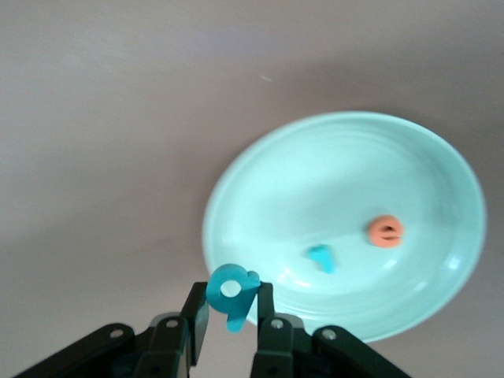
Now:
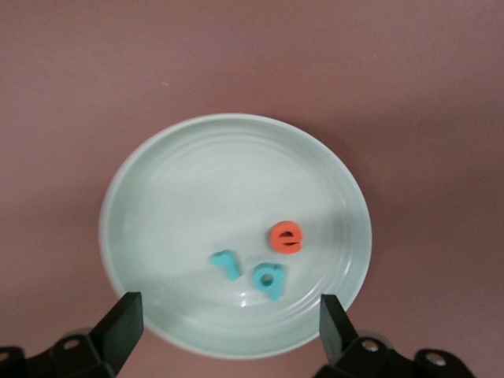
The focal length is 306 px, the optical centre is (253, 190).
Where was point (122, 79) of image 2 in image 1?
[219, 77]
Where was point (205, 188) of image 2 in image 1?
[304, 185]
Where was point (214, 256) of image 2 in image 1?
[311, 251]
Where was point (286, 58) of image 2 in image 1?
[400, 45]
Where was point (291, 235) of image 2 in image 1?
[392, 229]
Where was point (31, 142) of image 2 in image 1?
[125, 145]
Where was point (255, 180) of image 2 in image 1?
[357, 176]
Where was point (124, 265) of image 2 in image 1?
[224, 263]
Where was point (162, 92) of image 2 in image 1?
[262, 88]
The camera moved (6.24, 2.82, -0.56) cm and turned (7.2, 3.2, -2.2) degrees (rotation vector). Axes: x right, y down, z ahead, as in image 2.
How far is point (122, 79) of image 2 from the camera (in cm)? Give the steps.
Same point in image 1: (219, 77)
Lens distortion: small
Corrected for the turn = (219, 77) rotated by (-7.2, -3.2, 2.2) degrees = (207, 117)
Disparity in x = 207 - 122 = 85 px
Pixels from centre = 207 - 253 = -46 px
Depth = (focal length * move right - pixels from centre * move ahead) / disparity = (306 * 6.24 - (-46) * (-0.56)) / 85 = (1909.44 - 25.76) / 85 = 1883.68 / 85 = 22.2 cm
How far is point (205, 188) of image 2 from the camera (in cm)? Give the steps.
Same point in image 1: (304, 185)
Lens distortion: small
Corrected for the turn = (304, 185) rotated by (-7.2, -3.2, 2.2) degrees = (286, 225)
Disparity in x = 286 - 205 = 81 px
Pixels from centre = 286 - 253 = 33 px
Depth = (focal length * move right - pixels from centre * move ahead) / disparity = (306 * 6.24 - 33 * (-0.56)) / 81 = (1909.44 - (-18.48)) / 81 = 1927.92 / 81 = 23.8 cm
